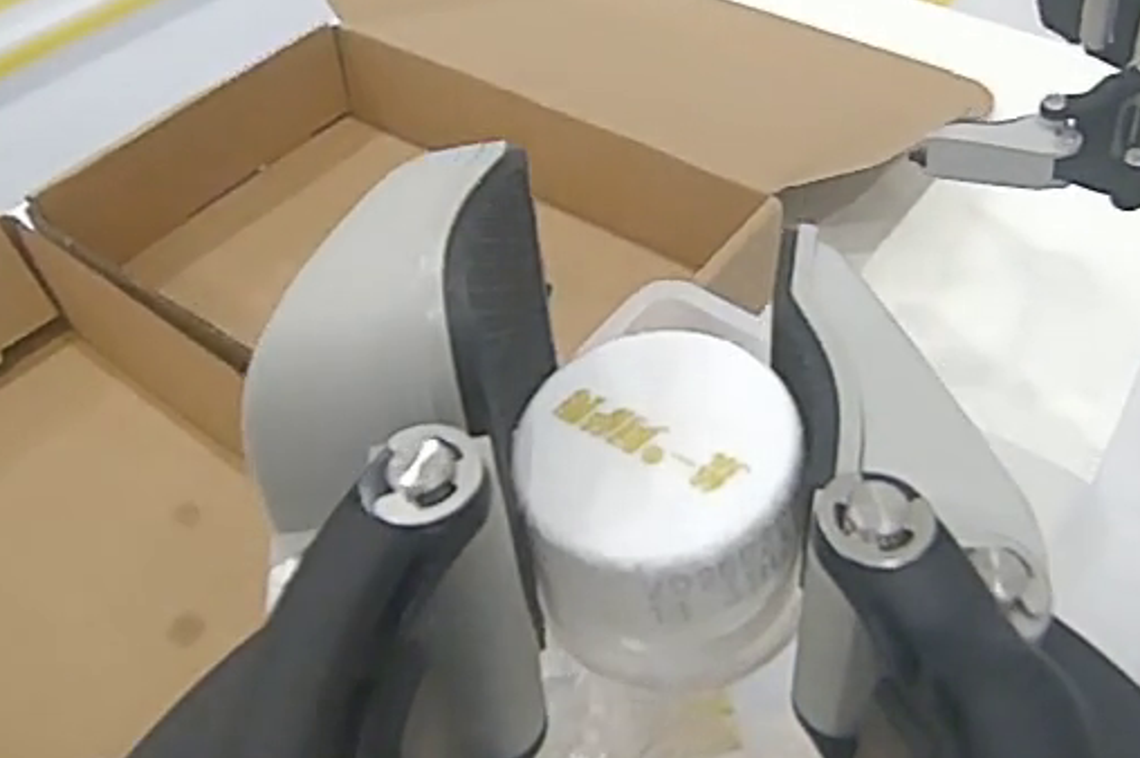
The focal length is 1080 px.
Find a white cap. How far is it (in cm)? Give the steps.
Pixel: (660, 456)
Opposite edges: (657, 330), (657, 685)
Span in pixels = 685 - 330 = 355 px
Physical span: about 3.8 cm
Depth = focal length * physical span / span in pixels = 1080 * 3.8 / 355 = 11.6 cm
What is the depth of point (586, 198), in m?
0.612
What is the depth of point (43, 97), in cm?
218.8
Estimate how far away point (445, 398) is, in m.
0.113
